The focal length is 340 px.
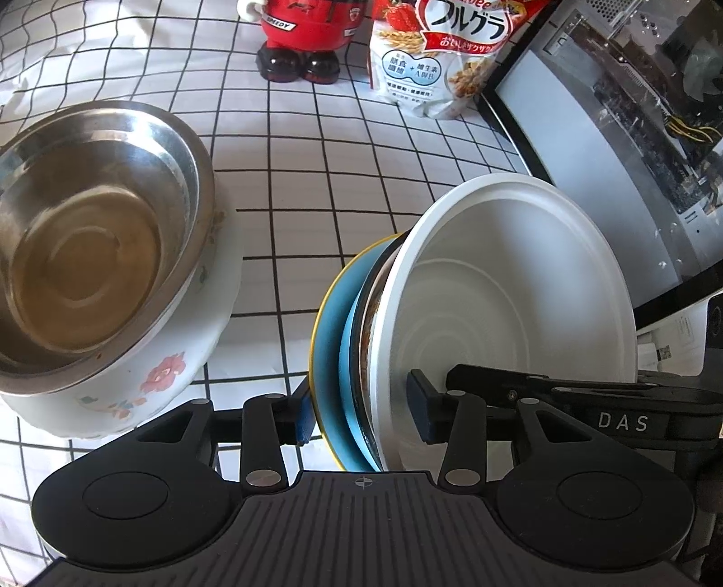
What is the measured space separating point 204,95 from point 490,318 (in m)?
0.320

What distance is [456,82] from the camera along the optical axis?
30.0 cm

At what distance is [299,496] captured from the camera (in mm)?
55

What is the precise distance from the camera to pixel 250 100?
274 millimetres

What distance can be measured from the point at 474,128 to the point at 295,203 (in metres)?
0.279

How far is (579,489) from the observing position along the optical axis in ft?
0.159

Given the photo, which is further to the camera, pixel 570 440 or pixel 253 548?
pixel 570 440

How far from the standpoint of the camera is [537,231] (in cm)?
14.2

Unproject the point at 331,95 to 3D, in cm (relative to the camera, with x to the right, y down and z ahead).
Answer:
(-3.2, -21.7, 31.2)

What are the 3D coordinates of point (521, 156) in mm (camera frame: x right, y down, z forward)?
(191, -170, 347)

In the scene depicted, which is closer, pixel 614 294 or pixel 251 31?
pixel 614 294

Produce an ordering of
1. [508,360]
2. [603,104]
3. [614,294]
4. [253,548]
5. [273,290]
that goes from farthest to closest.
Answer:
[603,104], [273,290], [508,360], [614,294], [253,548]

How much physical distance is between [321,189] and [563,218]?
181 millimetres

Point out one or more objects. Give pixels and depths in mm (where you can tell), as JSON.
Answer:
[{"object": "cereal bag", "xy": [442, 58], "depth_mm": 269}, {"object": "white checked cloth", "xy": [362, 202], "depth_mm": 264}, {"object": "glass-sided computer case", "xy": [632, 135]}, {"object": "blue plate", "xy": [335, 343]}, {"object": "floral white bowl", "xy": [158, 379], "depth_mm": 136}, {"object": "red figurine", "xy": [307, 40], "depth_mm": 245}]

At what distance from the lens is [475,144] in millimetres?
361

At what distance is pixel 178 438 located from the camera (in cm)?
7.3

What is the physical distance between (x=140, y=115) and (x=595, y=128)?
389mm

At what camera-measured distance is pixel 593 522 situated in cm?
3.9
